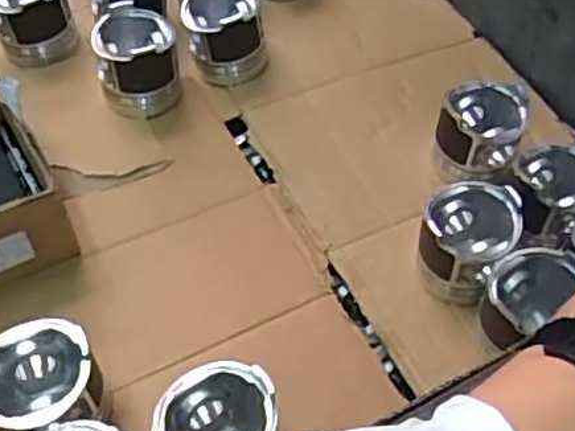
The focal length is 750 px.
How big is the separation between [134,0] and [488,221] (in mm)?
448

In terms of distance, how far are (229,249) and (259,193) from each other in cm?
7.6

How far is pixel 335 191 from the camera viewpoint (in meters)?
0.765

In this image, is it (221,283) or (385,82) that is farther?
(385,82)

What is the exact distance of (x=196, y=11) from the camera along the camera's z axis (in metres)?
0.844

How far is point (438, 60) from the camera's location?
2.978 feet

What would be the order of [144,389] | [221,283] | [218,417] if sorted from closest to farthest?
[218,417]
[144,389]
[221,283]

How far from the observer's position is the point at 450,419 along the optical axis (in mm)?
289

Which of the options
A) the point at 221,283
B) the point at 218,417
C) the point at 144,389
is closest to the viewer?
the point at 218,417

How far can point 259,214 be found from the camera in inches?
29.75

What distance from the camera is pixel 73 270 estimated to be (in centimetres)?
70.4

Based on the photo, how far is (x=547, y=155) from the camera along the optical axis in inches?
27.76

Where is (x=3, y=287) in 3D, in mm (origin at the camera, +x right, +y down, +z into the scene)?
(-251, 63, 690)

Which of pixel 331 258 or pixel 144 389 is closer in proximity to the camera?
pixel 144 389

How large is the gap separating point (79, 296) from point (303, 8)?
482mm

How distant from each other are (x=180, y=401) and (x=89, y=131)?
1.147ft

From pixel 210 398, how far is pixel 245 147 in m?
0.340

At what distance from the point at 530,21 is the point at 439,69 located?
121 millimetres

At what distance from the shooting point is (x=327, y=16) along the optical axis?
94.5cm

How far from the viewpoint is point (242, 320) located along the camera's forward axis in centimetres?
66.8

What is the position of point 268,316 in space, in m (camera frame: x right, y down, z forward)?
(-0.016, 0.088, 0.668)

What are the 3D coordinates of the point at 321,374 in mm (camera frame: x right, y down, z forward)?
(30, 137, 653)

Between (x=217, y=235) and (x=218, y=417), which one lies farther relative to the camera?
(x=217, y=235)
